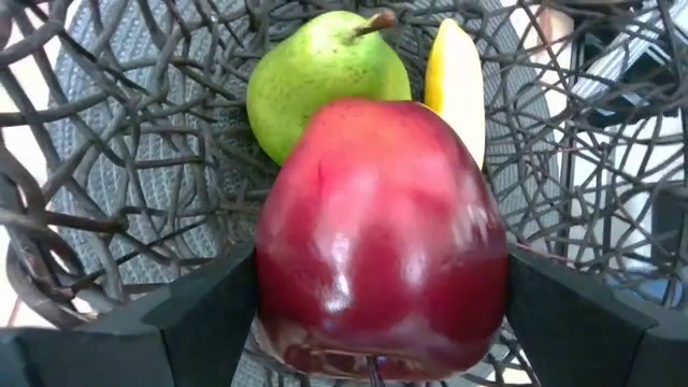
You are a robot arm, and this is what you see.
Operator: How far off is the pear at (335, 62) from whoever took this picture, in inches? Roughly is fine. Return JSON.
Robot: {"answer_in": 5}
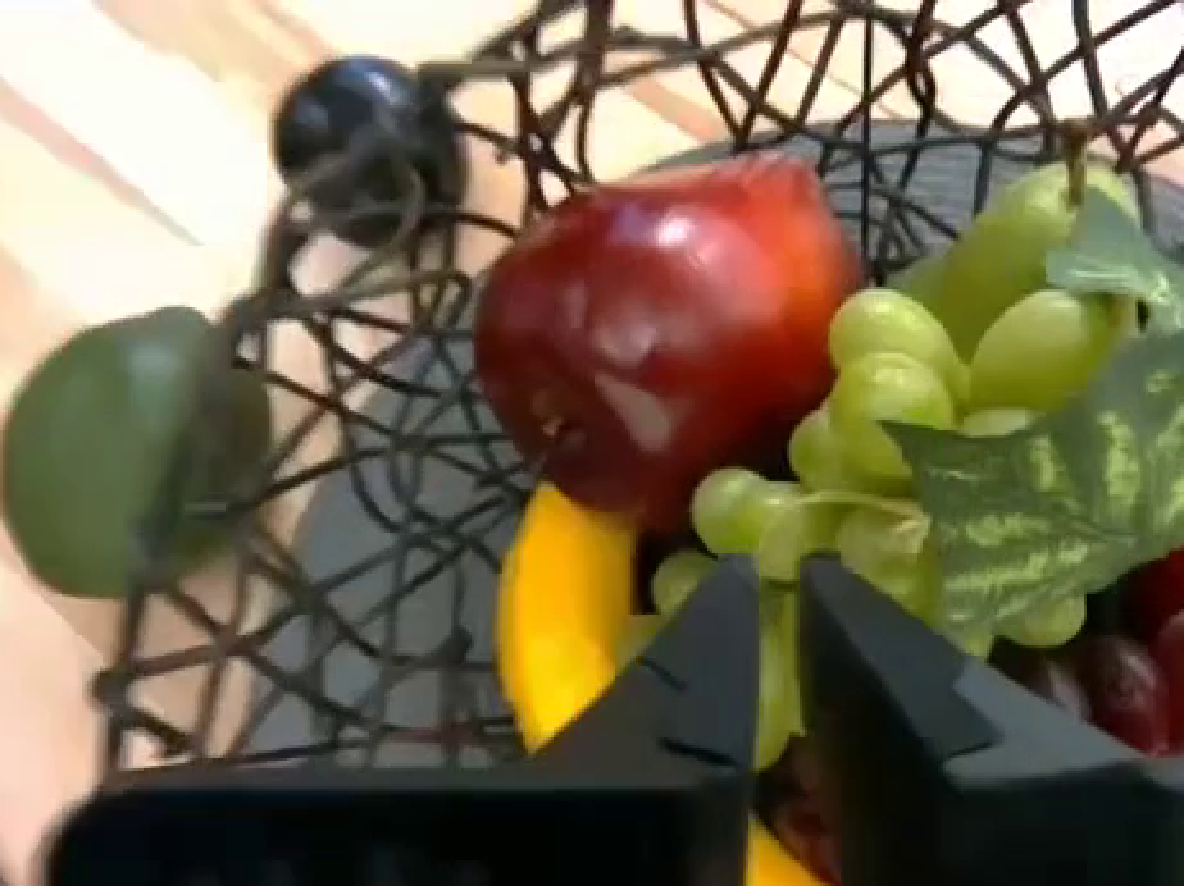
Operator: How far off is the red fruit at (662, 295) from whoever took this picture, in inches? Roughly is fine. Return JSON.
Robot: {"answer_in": 6}
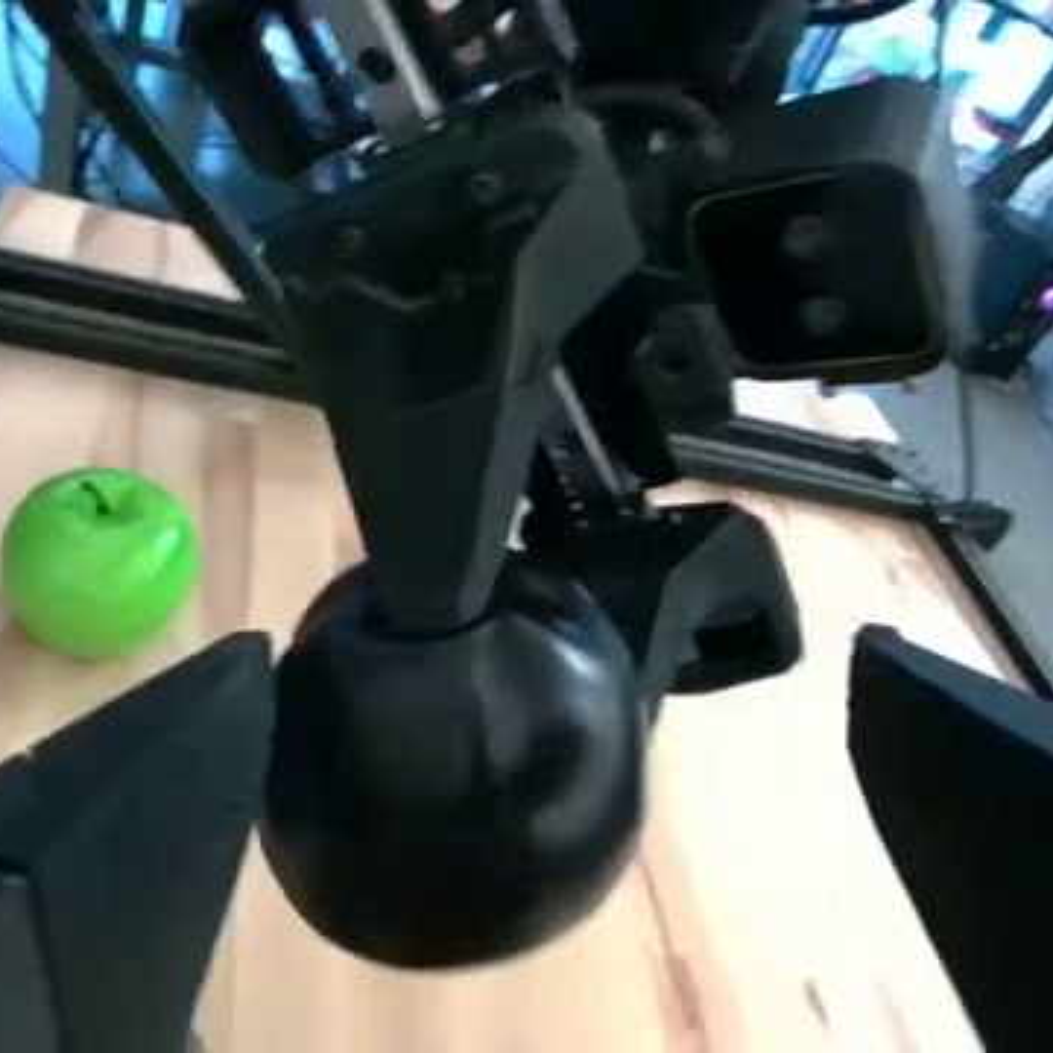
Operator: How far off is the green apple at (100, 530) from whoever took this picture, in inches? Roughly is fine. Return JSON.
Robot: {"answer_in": 16}
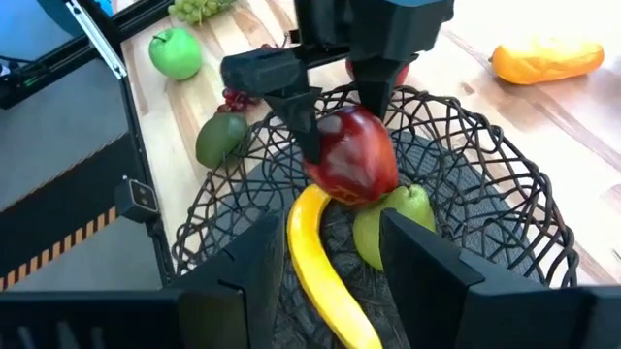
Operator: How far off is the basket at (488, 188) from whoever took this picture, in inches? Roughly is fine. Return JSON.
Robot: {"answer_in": 14}
